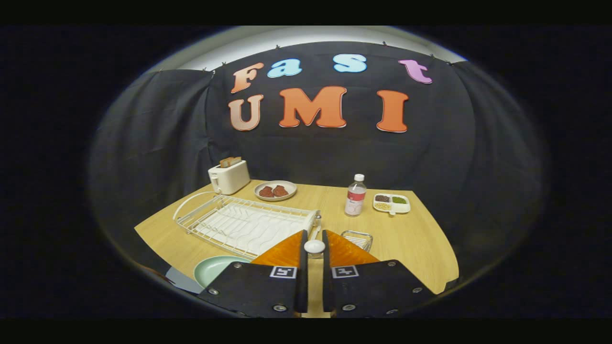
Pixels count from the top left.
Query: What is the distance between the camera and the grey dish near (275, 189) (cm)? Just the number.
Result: 71.9
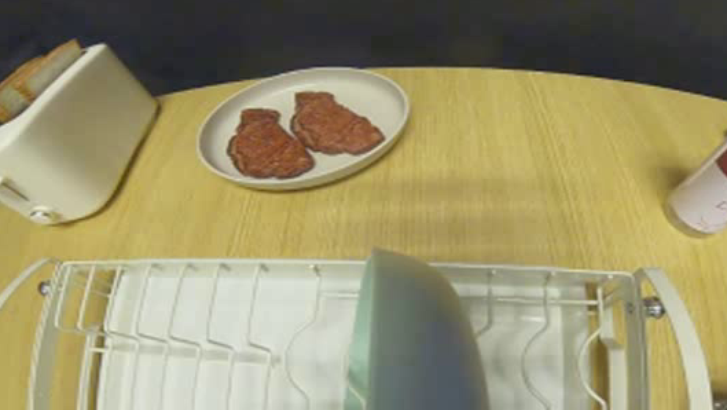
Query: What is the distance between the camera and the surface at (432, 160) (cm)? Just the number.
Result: 39.6
